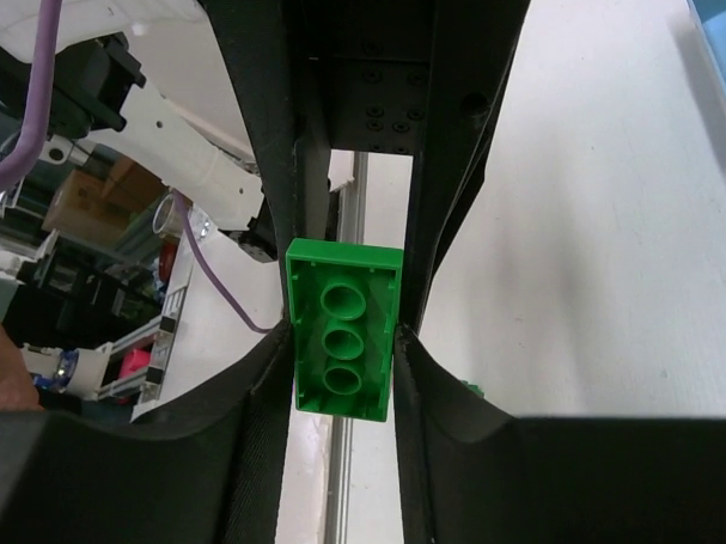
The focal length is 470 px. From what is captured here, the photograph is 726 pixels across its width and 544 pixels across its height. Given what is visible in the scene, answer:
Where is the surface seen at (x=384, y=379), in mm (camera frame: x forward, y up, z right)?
(145, -33, 7)

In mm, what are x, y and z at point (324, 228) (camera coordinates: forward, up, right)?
(183, 17, -15)

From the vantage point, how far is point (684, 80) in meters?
0.389

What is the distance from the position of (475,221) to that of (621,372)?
0.702ft

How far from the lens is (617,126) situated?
41.8 centimetres

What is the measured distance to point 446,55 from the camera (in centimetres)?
11.6

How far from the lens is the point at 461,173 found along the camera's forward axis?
133mm

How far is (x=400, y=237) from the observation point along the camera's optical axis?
0.571 meters

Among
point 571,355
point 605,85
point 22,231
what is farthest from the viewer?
point 22,231

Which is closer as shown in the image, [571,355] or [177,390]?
[571,355]

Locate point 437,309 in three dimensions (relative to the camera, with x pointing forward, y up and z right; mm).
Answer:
(486, -38, 77)

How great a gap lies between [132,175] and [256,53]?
4424mm

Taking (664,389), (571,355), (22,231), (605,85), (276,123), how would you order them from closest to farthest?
1. (276,123)
2. (664,389)
3. (571,355)
4. (605,85)
5. (22,231)

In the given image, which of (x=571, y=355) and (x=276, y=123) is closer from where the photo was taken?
(x=276, y=123)

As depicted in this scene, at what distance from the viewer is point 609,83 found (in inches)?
17.38

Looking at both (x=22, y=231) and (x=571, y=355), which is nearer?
(x=571, y=355)

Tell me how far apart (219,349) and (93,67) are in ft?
1.672

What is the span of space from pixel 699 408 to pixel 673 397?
0.015m

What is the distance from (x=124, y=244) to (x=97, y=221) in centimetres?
34.7

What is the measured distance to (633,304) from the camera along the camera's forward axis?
13.77 inches

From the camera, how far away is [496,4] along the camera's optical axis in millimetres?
106

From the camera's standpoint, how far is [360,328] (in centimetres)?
13.9

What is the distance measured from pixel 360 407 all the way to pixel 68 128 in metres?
0.361
